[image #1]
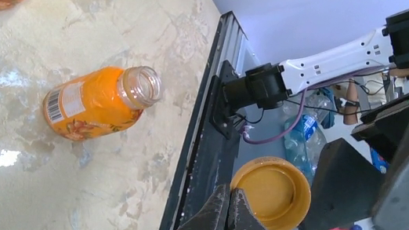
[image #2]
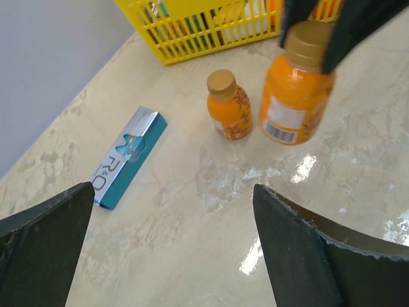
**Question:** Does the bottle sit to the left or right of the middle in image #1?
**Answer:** left

